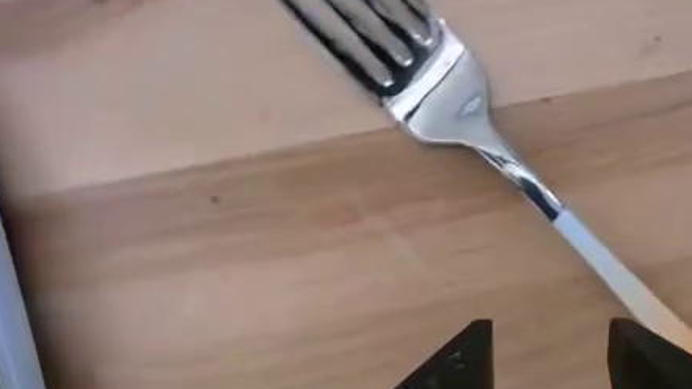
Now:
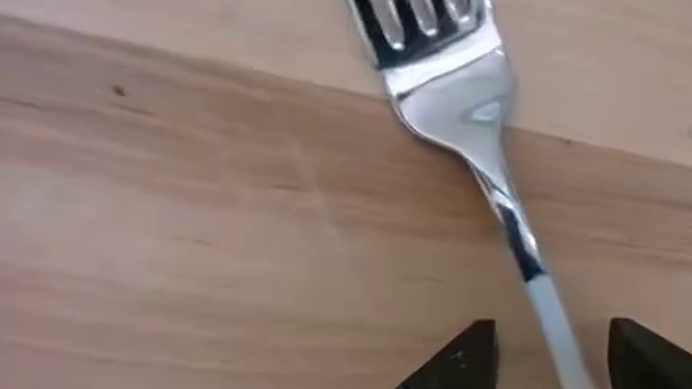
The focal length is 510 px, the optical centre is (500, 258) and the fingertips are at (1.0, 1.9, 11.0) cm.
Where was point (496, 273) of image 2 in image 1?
[531, 223]
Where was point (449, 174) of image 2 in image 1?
[464, 163]
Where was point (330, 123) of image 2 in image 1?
[364, 160]
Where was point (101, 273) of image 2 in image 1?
[256, 330]
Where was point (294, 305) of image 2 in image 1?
[391, 304]
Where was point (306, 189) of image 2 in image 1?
[365, 216]
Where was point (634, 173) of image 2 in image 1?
[610, 101]
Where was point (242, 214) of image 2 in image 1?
[330, 252]
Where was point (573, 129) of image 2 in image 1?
[547, 88]
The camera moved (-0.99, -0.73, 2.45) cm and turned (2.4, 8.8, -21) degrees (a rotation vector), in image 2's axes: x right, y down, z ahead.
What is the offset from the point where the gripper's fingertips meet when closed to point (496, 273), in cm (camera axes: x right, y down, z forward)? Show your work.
In image 1: (531, 223)
Lens distortion: small
With the camera's turn undone = (531, 223) rotated by (-2.4, -8.8, 21) degrees = (461, 243)
Shift in x = 461 - 496 = -35 px
Pixels from centre = 461 - 500 = -39 px
Depth = (focal length × move right - pixels from centre × move ahead) / shift = (510 × (-0.99) - (-39) × 2.45) / (-35) = (-504.9 - (-95.55)) / (-35) = -409.35 / (-35) = 11.7 cm
Right of the camera = (x - centre x) × depth / focal length = (496 - 500) × 11.7 / 510 = -0.1 cm
Down from the camera = (y - centre y) × depth / focal length = (273 - 258) × 11.7 / 510 = 0.3 cm
Offset = (right, down, depth) - fingertips = (-0.1, 0.3, 11.7) - (1.0, 1.9, 11.0) = (-1.1, -1.6, 0.7) cm
Between the fingers? maybe
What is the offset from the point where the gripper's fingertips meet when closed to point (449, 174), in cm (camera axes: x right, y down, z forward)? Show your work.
In image 1: (464, 163)
Lens distortion: small
With the camera's turn undone = (464, 163) rotated by (-2.4, -8.8, 21) degrees = (419, 162)
Shift in x = 419 - 449 = -30 px
Pixels from centre = 419 - 500 = -81 px
Depth = (focal length × move right - pixels from centre × move ahead) / shift = (510 × (-0.99) - (-81) × 2.45) / (-30) = (-504.9 - (-198.45)) / (-30) = -306.45 / (-30) = 10.2 cm
Right of the camera = (x - centre x) × depth / focal length = (449 - 500) × 10.2 / 510 = -1.0 cm
Down from the camera = (y - centre y) × depth / focal length = (174 - 258) × 10.2 / 510 = -1.7 cm
Offset = (right, down, depth) - fingertips = (-1.0, -1.7, 10.2) - (1.0, 1.9, 11.0) = (-2.0, -3.6, -0.8) cm
Between the fingers? no
